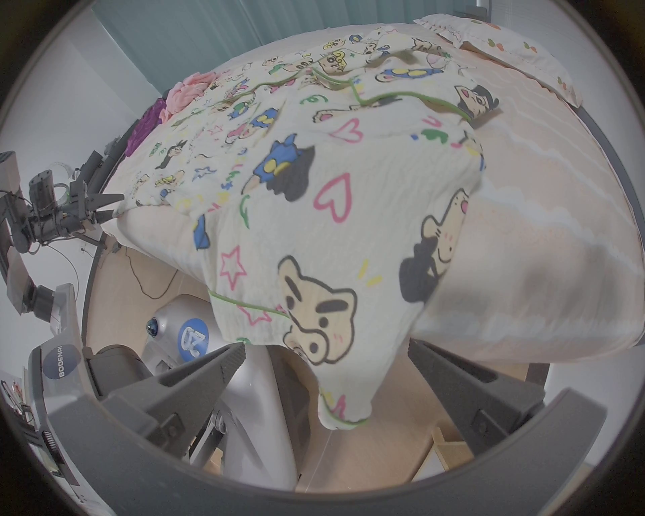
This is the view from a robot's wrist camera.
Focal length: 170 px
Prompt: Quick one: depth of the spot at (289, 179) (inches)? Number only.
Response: 3.6

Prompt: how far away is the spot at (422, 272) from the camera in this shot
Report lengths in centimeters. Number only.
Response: 6.7

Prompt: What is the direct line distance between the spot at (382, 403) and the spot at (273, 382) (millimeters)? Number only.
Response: 325

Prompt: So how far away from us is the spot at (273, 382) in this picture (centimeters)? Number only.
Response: 26.8

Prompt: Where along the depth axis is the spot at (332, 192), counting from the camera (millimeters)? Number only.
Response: 81

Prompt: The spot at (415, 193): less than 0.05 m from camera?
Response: No

